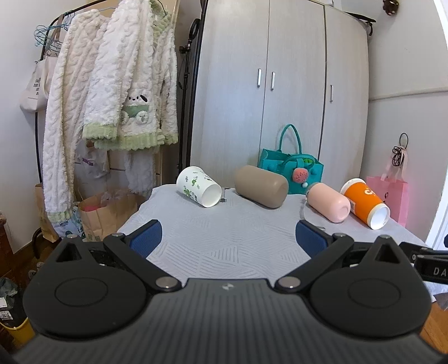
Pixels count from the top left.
Question: A horizontal scan of the image sees the orange paper cup seen at column 367, row 206 before the white paper cup seen at column 193, row 182. At which edge, right or left, does the scan finish?
Answer: left

Question: Put a dot at the midpoint of the orange paper cup seen at column 367, row 206 and the white paper cup seen at column 193, row 182: is the orange paper cup seen at column 367, row 206 to the dot's right or left?
Answer: right

